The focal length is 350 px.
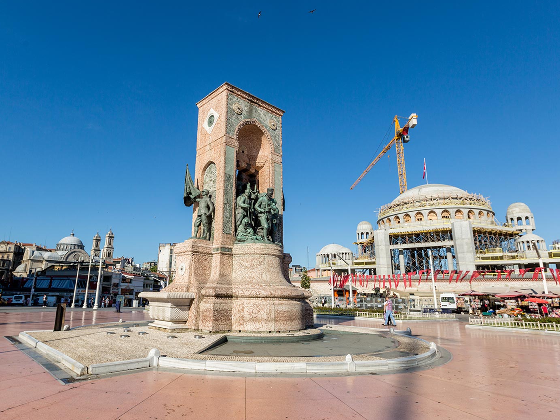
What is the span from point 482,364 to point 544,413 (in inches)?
167

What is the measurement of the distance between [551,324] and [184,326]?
62.5 ft

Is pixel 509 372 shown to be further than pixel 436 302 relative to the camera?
No

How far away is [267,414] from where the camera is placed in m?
4.97

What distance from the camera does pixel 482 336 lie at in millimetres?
17597

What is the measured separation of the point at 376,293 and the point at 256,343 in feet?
152

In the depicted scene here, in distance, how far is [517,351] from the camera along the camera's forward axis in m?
12.5

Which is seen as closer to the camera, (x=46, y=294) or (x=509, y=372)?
(x=509, y=372)

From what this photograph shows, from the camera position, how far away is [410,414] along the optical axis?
5.26 meters

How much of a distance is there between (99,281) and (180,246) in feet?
90.2

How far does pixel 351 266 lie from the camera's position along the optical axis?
237 ft

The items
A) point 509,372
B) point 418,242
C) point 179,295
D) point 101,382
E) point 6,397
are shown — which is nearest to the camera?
point 6,397

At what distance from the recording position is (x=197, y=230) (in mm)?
14209

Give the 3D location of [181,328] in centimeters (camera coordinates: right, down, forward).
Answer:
(-347, 415, 1210)

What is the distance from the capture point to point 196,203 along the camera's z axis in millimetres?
15038

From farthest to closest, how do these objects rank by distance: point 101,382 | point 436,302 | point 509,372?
1. point 436,302
2. point 509,372
3. point 101,382

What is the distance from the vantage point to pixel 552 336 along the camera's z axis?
61.1 feet

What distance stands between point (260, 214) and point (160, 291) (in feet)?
16.1

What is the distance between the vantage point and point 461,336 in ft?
56.7

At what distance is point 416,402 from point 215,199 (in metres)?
10.5

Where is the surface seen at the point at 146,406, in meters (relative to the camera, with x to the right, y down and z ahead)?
(-1.94, 2.85, 4.97)

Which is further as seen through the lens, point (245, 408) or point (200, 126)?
point (200, 126)

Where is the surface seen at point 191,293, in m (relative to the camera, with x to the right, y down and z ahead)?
(-3.26, 3.02, 12.55)
